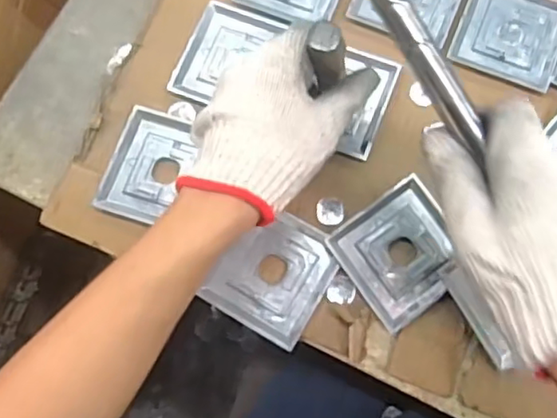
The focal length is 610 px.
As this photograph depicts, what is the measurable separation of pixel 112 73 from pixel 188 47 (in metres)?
0.070

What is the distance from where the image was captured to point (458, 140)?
319mm

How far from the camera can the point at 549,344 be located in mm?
267

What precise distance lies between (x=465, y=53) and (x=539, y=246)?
0.285 m

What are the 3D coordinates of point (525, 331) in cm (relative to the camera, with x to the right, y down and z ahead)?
(11.4, 5.7, 27.5)

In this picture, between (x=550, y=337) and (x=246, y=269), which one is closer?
(x=550, y=337)

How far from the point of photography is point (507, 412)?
45.7cm

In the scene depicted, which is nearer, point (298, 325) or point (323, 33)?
point (323, 33)

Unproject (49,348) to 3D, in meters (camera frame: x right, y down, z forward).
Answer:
(-0.125, 0.076, 0.375)

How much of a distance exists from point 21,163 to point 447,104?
0.381 meters

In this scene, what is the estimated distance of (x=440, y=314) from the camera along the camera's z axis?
47.2 centimetres

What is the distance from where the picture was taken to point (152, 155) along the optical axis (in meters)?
0.529

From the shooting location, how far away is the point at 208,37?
1.771 feet

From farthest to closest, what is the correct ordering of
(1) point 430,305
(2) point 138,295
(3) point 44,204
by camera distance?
1. (3) point 44,204
2. (1) point 430,305
3. (2) point 138,295

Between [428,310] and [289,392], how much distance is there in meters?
0.139

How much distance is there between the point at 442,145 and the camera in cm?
31.9

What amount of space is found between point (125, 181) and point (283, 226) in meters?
0.136

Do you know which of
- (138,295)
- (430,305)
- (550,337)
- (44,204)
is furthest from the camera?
(44,204)

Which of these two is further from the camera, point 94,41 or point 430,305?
point 94,41

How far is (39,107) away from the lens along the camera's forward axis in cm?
55.6

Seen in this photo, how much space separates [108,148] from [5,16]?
0.837ft

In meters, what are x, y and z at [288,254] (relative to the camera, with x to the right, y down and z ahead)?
(0.010, 0.035, 0.497)

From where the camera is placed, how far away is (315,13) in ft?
1.741
